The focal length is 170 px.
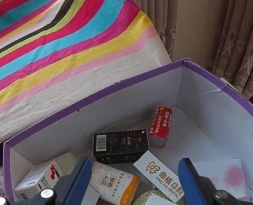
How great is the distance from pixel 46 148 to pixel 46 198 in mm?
182

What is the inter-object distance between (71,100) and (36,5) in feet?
1.829

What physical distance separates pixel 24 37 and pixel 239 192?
24.59 inches

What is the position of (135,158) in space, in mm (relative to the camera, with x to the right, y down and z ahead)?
(14, 86, 256)

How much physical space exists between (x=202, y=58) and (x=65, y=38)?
820mm

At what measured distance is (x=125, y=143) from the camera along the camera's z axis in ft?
0.823

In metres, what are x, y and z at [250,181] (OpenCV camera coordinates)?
(0.199, 0.126, 0.205)

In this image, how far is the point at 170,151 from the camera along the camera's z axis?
0.274 meters

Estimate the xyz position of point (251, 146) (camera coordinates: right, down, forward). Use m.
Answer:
(0.179, 0.061, 0.196)

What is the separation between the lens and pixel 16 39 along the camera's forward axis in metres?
0.436

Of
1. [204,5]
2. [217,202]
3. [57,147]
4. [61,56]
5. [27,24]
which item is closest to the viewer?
[217,202]

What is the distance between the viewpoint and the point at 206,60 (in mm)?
951

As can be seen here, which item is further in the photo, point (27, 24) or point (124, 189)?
point (27, 24)

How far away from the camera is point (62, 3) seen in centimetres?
43.6

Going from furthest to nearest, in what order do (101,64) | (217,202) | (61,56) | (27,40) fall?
1. (27,40)
2. (61,56)
3. (101,64)
4. (217,202)

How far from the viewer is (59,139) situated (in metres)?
0.233

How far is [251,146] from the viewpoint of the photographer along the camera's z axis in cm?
19.7

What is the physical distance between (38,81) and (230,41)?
853 millimetres

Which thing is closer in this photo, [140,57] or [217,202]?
[217,202]

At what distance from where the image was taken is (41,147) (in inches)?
8.72

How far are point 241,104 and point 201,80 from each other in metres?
0.073

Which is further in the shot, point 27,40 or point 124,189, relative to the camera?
point 27,40

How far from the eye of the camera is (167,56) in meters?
0.270
